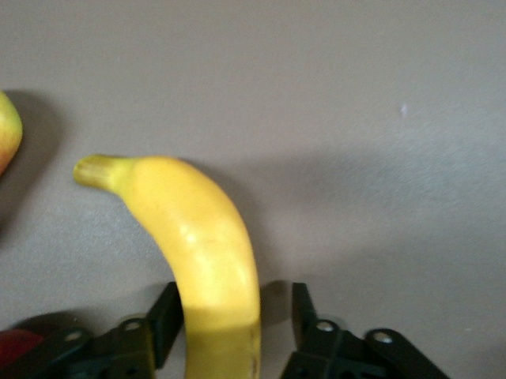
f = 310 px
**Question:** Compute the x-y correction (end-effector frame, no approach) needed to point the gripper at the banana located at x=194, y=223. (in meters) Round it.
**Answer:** Left by 0.02 metres; up by 0.05 metres.

